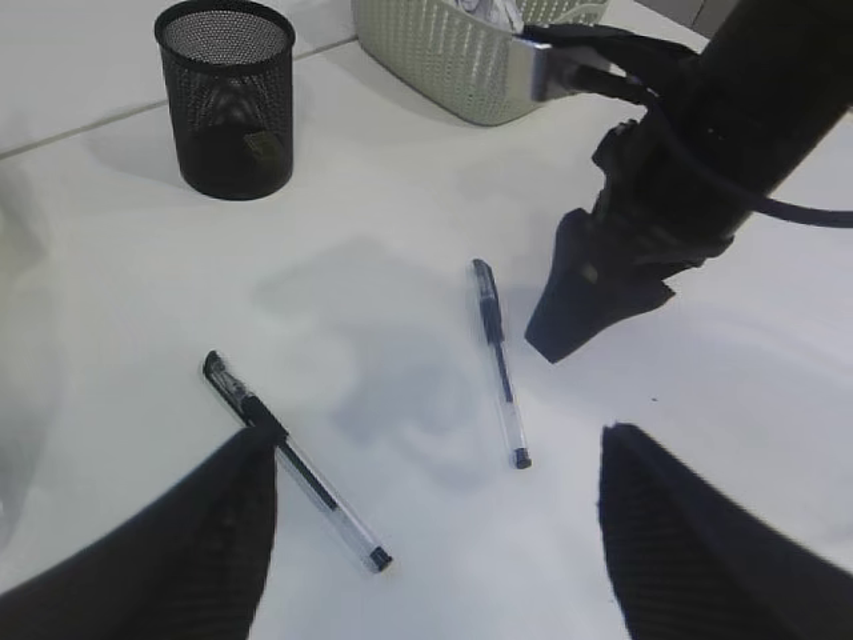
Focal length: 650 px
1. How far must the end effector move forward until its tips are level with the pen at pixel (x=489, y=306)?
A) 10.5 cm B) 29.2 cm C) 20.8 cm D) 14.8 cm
B) 29.2 cm
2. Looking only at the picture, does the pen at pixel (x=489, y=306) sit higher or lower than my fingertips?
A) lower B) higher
B) higher
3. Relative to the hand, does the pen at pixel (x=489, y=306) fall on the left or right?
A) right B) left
A) right
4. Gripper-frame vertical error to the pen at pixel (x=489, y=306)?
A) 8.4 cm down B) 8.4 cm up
A) 8.4 cm down
